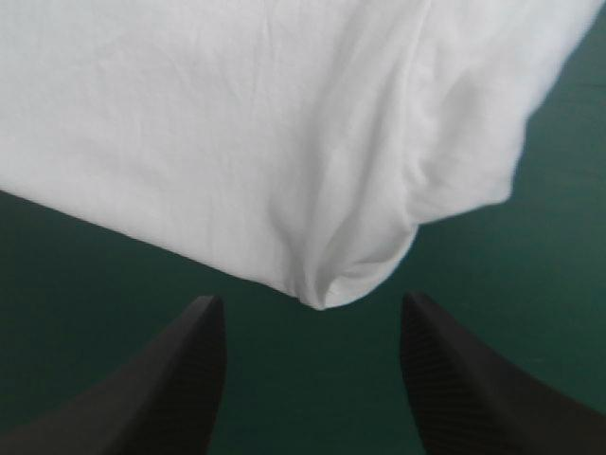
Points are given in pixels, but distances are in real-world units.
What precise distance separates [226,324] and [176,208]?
0.058m

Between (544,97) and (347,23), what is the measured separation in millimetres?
68

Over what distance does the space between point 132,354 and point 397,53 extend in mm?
181

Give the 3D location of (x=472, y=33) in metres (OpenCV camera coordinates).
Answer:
(0.053, -0.054, 0.148)

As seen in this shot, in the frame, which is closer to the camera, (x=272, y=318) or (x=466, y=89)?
(x=466, y=89)

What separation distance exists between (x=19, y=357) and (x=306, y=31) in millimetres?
218

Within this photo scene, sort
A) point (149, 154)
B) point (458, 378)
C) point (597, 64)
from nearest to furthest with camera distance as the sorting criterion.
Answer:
point (458, 378)
point (597, 64)
point (149, 154)

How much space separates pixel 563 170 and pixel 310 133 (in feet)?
0.286

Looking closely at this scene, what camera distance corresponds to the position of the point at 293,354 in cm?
20.8

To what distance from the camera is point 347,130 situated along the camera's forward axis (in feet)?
0.549

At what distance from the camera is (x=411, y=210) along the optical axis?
174 millimetres

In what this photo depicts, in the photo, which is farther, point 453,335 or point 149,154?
point 149,154

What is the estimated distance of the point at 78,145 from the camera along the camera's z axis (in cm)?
19.2

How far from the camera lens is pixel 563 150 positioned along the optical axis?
0.513ft

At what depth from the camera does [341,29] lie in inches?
6.08

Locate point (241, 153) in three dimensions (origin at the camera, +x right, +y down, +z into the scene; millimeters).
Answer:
(-23, -20, 179)

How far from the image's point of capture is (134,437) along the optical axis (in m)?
0.065

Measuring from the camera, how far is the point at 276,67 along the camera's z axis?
0.164 meters

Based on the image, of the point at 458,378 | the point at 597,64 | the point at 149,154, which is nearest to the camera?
the point at 458,378

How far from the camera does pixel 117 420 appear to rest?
68 mm

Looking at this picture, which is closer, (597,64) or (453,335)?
(453,335)

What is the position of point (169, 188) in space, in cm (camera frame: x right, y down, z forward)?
(-5.4, -0.7, 19.0)

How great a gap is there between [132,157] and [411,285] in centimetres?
12.3
